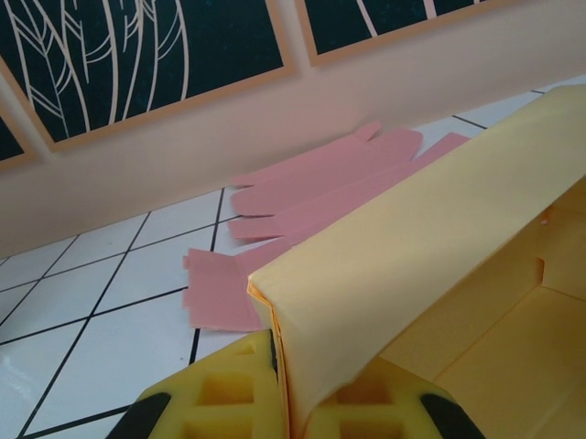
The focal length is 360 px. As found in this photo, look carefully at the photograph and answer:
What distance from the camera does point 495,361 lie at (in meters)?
0.15

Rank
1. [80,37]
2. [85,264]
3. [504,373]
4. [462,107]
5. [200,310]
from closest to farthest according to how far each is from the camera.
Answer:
1. [504,373]
2. [200,310]
3. [85,264]
4. [80,37]
5. [462,107]

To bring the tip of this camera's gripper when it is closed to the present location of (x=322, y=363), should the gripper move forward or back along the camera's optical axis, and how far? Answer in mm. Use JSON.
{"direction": "back", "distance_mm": 31}

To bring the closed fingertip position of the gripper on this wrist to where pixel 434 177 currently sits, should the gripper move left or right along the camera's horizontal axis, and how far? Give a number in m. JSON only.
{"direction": "right", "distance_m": 0.040}

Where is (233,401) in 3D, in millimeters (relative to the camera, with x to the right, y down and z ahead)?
(-12, 36, 72)

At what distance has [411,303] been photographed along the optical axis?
7.0 cm

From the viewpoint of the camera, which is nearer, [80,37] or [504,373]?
[504,373]

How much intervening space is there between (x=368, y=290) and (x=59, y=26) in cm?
48.7

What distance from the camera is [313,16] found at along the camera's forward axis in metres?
0.42

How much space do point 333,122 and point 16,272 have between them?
0.42 meters

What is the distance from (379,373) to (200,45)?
443 mm

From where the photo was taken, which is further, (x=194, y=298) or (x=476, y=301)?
(x=194, y=298)

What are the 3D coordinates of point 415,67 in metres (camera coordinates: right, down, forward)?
(0.156, -0.194, 0.453)

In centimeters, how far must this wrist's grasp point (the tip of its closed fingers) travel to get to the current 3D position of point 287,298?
2.3

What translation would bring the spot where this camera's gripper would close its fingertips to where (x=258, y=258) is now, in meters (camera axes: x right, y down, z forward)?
(-0.027, -0.005, 0.192)

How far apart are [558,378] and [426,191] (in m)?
0.11

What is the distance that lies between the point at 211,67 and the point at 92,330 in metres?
0.32

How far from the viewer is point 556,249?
168 millimetres

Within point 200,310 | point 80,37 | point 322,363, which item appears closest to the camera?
point 322,363

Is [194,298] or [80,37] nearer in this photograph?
[194,298]

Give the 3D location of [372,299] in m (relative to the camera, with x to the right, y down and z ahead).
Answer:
(0.016, 0.016, 0.073)

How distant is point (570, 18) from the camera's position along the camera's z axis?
0.44 meters

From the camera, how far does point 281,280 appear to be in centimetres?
8.4

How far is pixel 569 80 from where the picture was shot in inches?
17.18

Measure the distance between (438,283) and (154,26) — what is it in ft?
1.48

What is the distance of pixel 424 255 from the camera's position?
0.08m

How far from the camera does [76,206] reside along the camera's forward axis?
0.49 m
